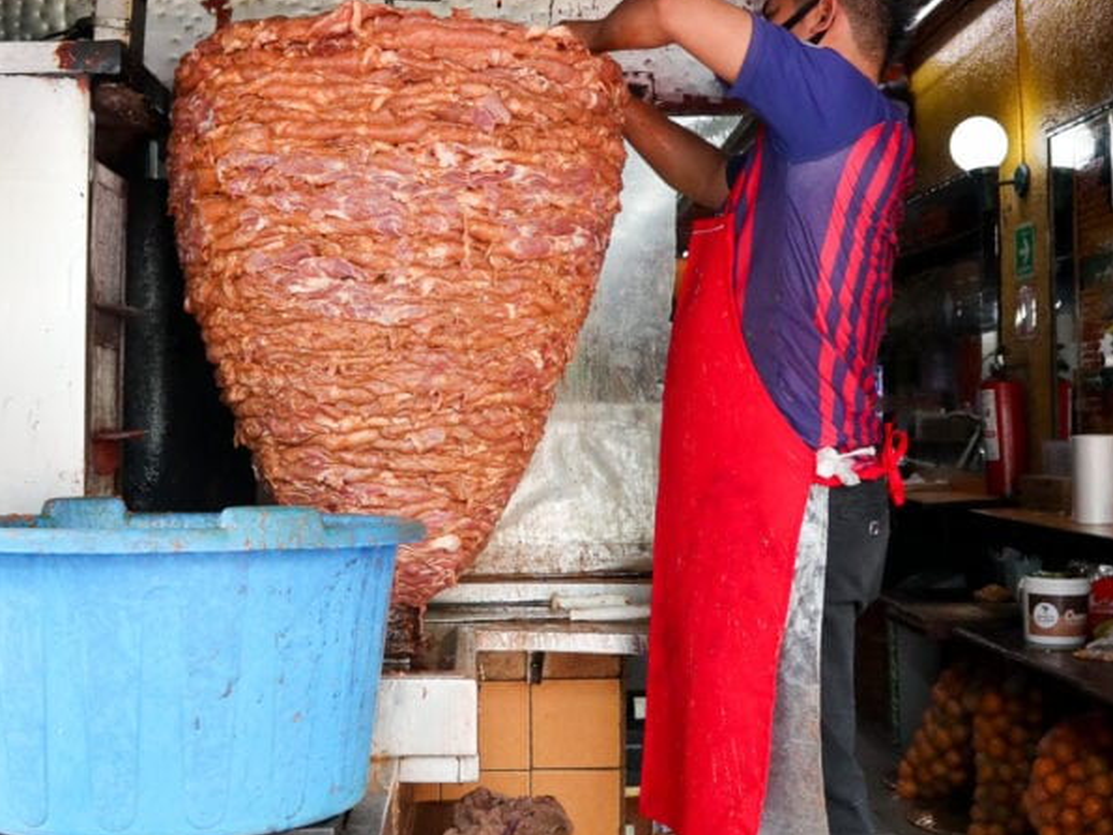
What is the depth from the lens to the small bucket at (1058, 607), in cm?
498.0
